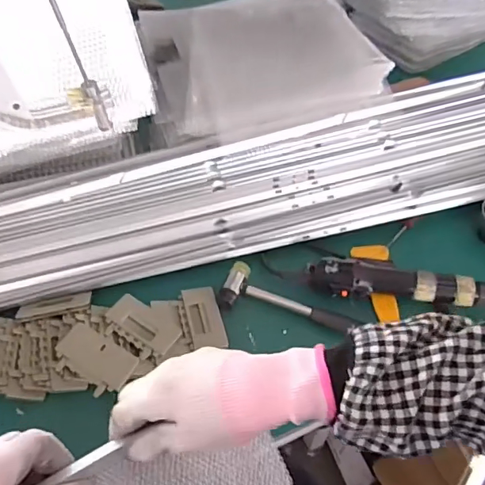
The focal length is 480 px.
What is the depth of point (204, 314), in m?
0.582
